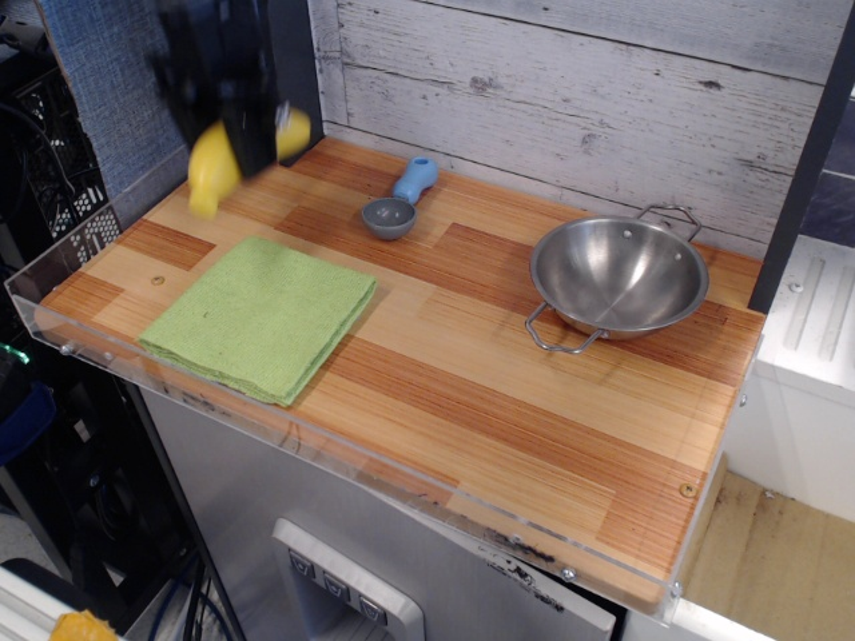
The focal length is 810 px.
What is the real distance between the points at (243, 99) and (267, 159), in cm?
4.8
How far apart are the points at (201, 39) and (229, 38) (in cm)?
2.0
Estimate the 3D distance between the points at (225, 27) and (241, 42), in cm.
1.4
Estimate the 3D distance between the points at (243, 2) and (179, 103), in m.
0.070
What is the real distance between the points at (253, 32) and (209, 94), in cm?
4.4
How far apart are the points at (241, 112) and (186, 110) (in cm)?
4.9
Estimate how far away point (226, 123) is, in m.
0.457
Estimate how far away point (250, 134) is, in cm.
46.0
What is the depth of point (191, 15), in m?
0.425
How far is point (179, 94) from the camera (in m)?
0.476
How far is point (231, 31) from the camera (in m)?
0.449
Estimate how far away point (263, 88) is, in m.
0.438
